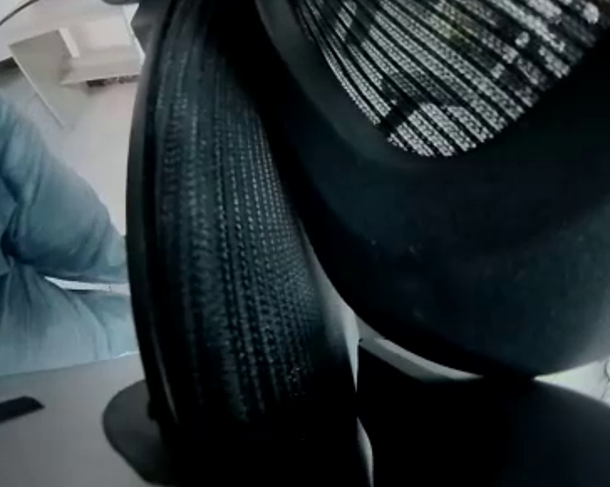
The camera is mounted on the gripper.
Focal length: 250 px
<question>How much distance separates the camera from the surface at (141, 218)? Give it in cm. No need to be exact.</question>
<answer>Roughly 7 cm.</answer>
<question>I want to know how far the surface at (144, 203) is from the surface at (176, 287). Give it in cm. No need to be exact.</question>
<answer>Roughly 3 cm.</answer>
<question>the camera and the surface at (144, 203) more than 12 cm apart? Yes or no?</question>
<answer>No.</answer>
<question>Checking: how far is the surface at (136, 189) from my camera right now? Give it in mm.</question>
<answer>Roughly 71 mm.</answer>
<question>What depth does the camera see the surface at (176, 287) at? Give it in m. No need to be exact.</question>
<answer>Roughly 0.07 m.</answer>
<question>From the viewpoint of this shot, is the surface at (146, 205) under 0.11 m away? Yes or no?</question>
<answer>Yes.</answer>
